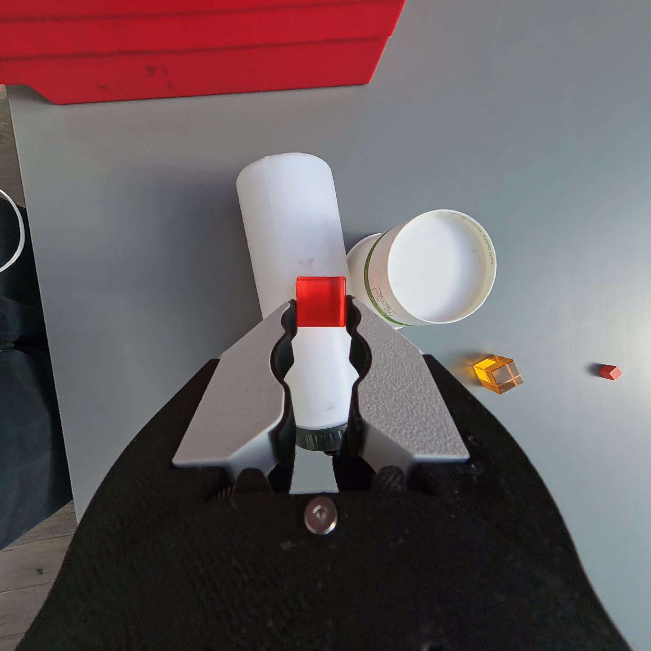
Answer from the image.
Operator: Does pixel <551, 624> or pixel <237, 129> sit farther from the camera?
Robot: pixel <237, 129>
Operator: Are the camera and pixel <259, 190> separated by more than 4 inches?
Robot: yes
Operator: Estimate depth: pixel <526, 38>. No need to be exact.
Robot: approx. 10 inches
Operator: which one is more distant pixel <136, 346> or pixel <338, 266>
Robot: pixel <136, 346>
